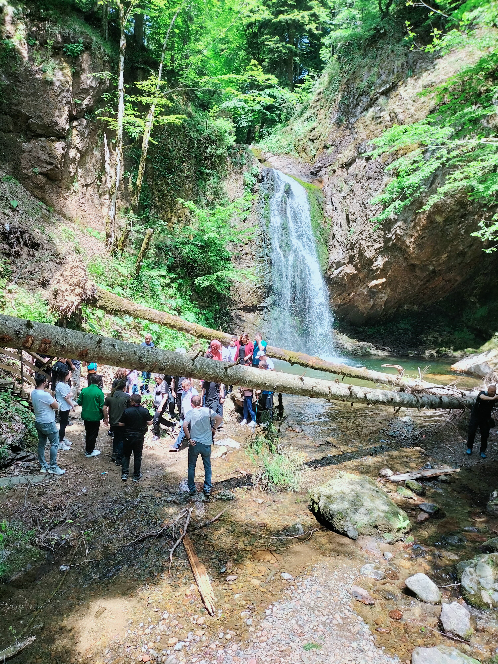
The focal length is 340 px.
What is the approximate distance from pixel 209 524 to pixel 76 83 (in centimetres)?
1396

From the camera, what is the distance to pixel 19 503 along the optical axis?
14.0 feet

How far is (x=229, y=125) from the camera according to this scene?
661 inches

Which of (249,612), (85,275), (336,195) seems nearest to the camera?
(249,612)

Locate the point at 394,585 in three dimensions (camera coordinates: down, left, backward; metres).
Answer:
(2.61, -1.49, -3.50)

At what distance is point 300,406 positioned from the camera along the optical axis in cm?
975

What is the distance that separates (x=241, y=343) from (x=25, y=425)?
14.4 ft

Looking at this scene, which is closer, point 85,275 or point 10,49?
point 85,275

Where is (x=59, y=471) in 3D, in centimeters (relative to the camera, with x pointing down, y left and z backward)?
(212, 288, -519)

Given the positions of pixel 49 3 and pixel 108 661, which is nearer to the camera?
pixel 108 661

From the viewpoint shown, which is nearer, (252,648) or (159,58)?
(252,648)

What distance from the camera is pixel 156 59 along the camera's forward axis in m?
14.2

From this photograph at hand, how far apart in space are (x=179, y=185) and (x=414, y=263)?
426 inches

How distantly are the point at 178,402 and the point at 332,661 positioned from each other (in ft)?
18.8

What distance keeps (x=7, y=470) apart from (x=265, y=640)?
14.1 ft

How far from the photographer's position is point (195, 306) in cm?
1434

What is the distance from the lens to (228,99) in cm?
1841

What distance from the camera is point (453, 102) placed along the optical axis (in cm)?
923

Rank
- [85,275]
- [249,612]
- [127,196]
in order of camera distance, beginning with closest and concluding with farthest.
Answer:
[249,612] < [85,275] < [127,196]

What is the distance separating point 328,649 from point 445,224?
47.6 feet

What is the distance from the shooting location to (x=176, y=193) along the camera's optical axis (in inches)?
588

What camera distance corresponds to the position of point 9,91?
10156mm

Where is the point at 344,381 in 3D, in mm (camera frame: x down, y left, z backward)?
(1706, -3310, -11852)
